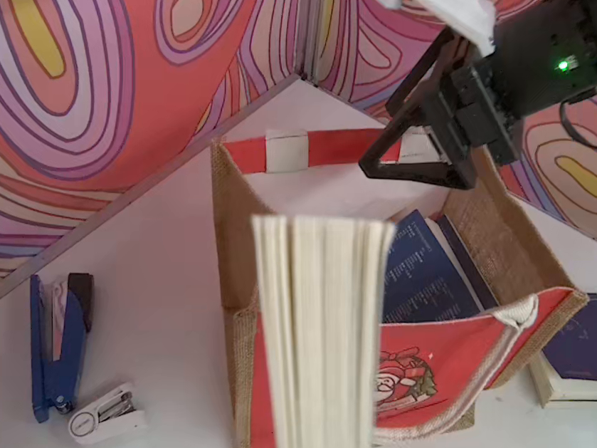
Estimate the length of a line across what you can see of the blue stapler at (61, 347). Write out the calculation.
Real size ≈ 13.8 cm
Edge pixels: (61, 283), (61, 412)
Apparent size = 412 - 283 = 129 px
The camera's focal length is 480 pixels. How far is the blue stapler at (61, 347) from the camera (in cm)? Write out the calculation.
Depth = focal length * real size / apparent size = 480 * 13.8 / 129 = 51.3 cm
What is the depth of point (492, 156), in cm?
31.1
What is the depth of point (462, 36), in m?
0.308
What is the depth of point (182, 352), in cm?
52.9
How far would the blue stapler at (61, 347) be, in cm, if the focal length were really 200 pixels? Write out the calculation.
Depth = focal length * real size / apparent size = 200 * 13.8 / 129 = 21.4 cm
